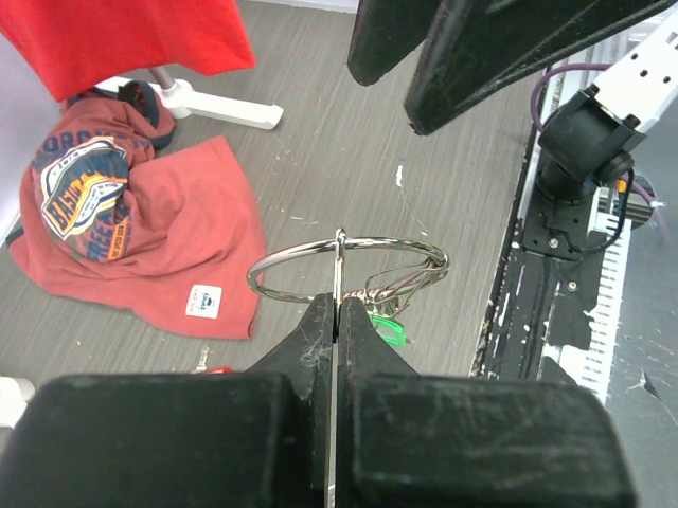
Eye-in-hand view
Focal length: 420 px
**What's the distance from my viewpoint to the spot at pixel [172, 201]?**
It's 55.3 cm away.

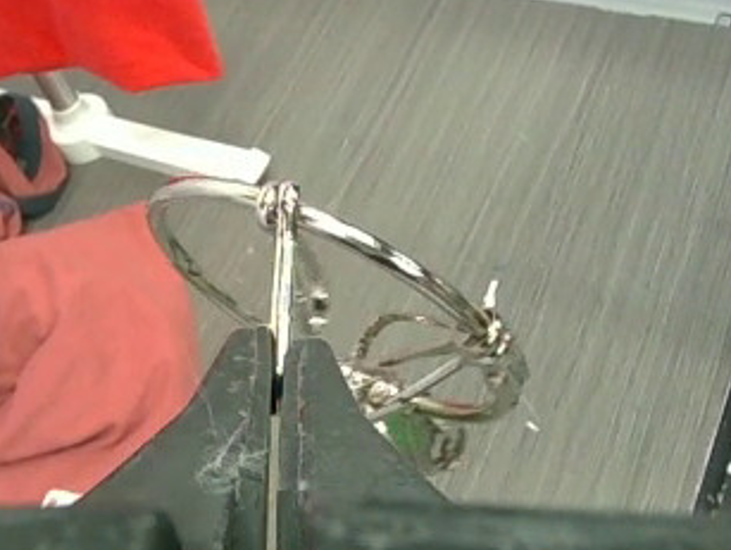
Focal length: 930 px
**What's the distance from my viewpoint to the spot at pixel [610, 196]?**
It's 64.6 cm away.

